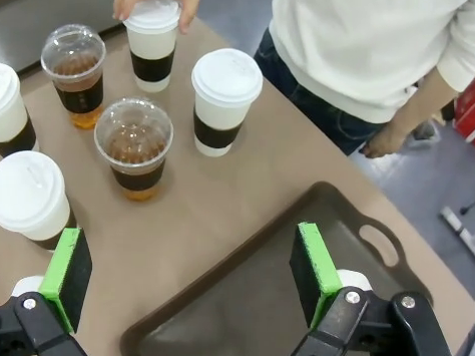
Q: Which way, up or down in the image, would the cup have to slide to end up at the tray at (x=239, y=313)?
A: Down
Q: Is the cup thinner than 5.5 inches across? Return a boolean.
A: True
